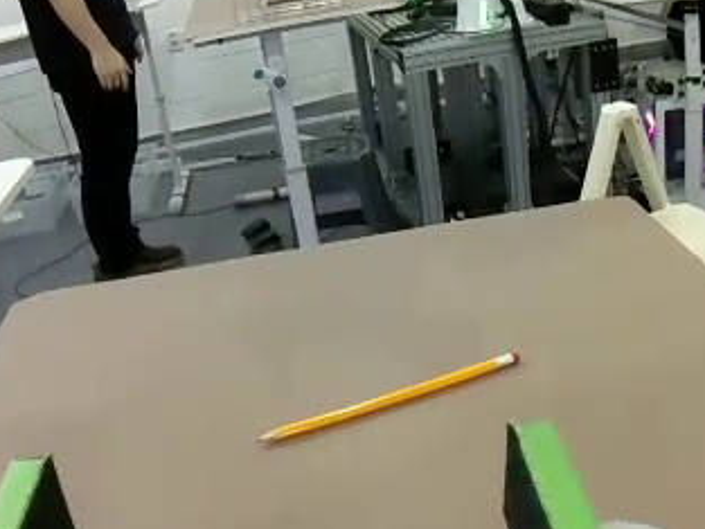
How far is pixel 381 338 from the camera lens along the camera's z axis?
0.602 metres

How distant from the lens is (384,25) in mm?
2518

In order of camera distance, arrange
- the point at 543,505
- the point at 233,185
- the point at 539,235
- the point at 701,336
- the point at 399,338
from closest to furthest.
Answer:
the point at 543,505 < the point at 701,336 < the point at 399,338 < the point at 539,235 < the point at 233,185

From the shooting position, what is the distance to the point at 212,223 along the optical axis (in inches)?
127.77

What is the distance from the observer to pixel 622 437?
1.531ft

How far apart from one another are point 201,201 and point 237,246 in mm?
553

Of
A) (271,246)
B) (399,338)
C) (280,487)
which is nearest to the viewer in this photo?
(280,487)

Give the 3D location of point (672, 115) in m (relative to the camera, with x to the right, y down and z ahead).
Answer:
(1.011, -0.456, 2.412)

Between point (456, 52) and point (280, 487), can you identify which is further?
point (456, 52)

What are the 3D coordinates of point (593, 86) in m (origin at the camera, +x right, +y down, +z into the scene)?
(0.729, -0.526, 2.346)

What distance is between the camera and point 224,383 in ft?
1.882

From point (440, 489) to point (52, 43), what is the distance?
7.072ft

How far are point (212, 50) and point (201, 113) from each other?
32.8cm

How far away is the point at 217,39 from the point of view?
6.672 ft

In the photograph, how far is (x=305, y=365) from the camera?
0.585 metres

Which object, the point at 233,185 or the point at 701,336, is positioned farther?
the point at 233,185

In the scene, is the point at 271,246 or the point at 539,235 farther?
the point at 271,246

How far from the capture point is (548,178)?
2634 millimetres

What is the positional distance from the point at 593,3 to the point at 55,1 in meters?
1.565

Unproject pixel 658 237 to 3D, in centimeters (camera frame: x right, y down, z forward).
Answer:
(27.1, -2.2, 68.9)

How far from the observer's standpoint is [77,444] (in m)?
0.525

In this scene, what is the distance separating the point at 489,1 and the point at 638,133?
3.610 feet

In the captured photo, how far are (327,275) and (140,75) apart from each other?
3423mm
